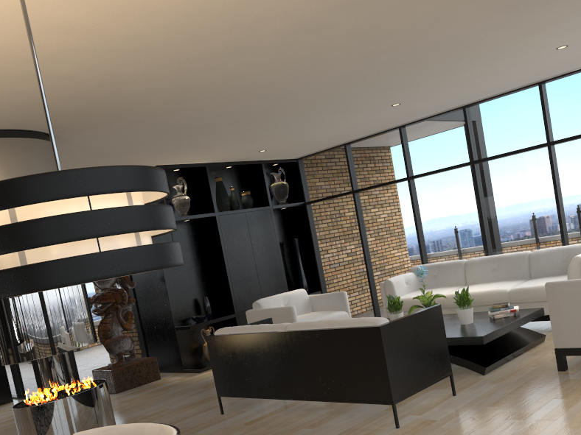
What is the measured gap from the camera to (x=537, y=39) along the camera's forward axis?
561 cm

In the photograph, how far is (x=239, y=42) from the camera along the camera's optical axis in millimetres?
4305

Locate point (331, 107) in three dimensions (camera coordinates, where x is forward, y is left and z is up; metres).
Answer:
(6.86, -0.42, 1.12)

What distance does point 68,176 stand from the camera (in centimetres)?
152

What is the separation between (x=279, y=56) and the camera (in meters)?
4.76

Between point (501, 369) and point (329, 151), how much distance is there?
508cm

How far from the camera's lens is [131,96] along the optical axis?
5092 mm

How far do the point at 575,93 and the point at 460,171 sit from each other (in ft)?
5.41

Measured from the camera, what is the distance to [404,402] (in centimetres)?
512

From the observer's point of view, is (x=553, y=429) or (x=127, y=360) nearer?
(x=553, y=429)

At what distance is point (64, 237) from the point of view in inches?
59.2

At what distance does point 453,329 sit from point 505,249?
2.38 metres

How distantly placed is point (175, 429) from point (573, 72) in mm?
6473

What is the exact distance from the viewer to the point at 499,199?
808cm

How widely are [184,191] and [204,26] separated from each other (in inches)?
213

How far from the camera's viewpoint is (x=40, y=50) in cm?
383

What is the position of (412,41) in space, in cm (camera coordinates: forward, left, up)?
(500, -91, 129)

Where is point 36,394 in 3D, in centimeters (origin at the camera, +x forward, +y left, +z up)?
(530, 209, -146)

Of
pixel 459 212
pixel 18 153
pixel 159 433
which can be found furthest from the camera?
pixel 459 212

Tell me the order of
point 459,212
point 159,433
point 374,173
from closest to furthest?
1. point 159,433
2. point 459,212
3. point 374,173

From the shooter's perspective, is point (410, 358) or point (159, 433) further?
point (410, 358)

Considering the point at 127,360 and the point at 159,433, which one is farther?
the point at 127,360

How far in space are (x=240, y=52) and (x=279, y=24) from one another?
1.61 feet
